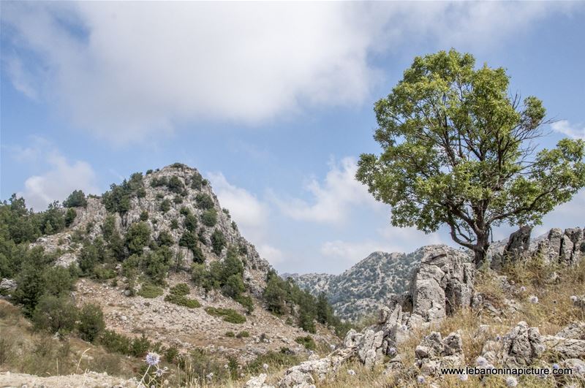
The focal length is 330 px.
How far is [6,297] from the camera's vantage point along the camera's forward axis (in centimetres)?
3831

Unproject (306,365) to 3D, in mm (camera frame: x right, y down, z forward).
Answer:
(266, 3376, 6559)

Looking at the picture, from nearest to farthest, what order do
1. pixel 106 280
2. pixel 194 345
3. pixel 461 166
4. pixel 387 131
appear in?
1. pixel 461 166
2. pixel 387 131
3. pixel 194 345
4. pixel 106 280

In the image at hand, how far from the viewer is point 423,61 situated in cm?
1538

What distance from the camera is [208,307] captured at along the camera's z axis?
55719mm

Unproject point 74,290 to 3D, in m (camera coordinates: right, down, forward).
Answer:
(-32.26, 14.31, 49.50)

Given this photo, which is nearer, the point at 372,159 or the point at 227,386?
the point at 227,386

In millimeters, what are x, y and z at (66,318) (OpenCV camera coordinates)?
(-20568, 11401, 30438)

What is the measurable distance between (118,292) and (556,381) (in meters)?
59.2

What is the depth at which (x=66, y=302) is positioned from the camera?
32312 mm

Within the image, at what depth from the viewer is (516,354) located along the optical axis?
462 cm

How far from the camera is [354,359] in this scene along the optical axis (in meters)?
6.91

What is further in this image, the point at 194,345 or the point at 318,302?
the point at 318,302

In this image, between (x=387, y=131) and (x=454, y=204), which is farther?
(x=387, y=131)

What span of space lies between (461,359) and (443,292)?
150 inches

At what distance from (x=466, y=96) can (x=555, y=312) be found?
9313 mm

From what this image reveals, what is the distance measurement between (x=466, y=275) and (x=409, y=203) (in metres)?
5.93

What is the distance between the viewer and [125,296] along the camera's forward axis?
52.1 meters

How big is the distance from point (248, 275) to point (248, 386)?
65534 mm

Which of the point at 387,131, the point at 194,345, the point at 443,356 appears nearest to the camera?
the point at 443,356

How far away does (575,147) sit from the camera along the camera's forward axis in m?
12.9

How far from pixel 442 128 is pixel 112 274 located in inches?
2352

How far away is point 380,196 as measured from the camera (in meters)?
15.6
